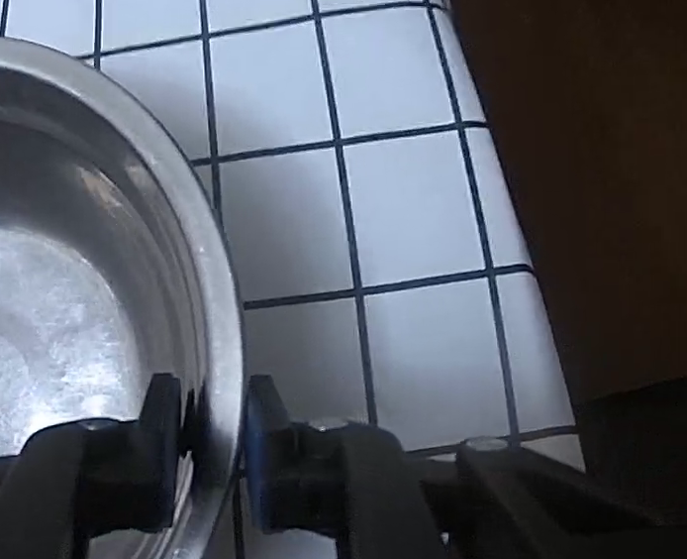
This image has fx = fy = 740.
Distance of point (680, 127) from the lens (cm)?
104.9 centimetres
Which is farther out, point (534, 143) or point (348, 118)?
point (534, 143)
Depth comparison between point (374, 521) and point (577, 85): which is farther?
point (577, 85)
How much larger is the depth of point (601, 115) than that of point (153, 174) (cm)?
90.5 centimetres
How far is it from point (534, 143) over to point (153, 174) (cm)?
96.7 centimetres
